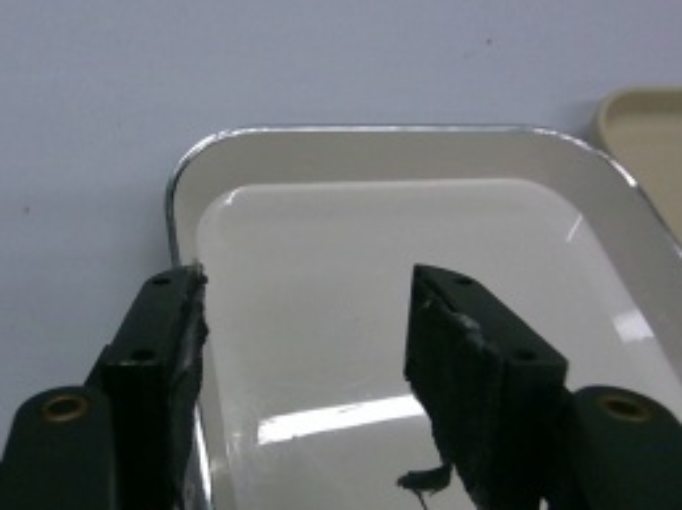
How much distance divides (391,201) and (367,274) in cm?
3.5

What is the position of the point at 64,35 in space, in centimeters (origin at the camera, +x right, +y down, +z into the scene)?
(-10.5, -8.4, 20.7)

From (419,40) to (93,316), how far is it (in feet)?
0.64

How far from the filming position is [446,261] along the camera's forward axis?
0.648 ft

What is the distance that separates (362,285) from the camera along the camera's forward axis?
18.3cm

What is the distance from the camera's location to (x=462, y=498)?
0.508 ft

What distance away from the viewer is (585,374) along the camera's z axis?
18.7cm

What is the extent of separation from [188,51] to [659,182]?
0.20 metres

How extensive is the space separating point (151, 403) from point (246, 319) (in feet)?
0.31

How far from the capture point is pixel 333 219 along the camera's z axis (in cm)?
19.4

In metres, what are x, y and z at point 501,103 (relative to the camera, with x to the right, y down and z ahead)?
(0.067, -0.064, 0.257)

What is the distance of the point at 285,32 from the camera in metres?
0.25

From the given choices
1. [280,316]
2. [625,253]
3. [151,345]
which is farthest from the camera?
[625,253]

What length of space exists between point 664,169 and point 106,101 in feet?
0.75

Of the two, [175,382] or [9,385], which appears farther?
[9,385]

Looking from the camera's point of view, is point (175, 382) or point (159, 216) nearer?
point (175, 382)

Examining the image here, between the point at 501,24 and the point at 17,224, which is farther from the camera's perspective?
the point at 501,24

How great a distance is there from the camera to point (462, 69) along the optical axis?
26.4cm

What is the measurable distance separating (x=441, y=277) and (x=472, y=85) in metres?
0.18

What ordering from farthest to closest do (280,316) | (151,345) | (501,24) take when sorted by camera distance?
(501,24), (280,316), (151,345)

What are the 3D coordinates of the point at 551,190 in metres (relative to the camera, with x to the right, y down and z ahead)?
(0.079, -0.025, 0.233)

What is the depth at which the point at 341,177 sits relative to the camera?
0.20 metres

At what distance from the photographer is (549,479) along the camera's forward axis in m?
0.07
